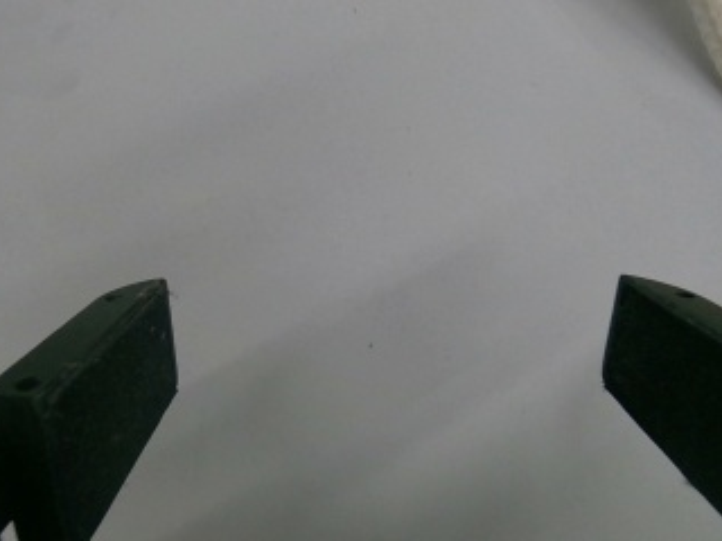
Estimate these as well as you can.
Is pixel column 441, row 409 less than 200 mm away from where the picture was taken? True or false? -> true
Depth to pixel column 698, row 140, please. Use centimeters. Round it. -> 17 cm
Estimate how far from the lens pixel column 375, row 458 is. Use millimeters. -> 131 mm
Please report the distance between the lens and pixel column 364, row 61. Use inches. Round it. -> 7 in
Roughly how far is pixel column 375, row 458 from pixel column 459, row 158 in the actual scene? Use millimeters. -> 98 mm
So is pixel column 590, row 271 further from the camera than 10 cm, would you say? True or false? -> true
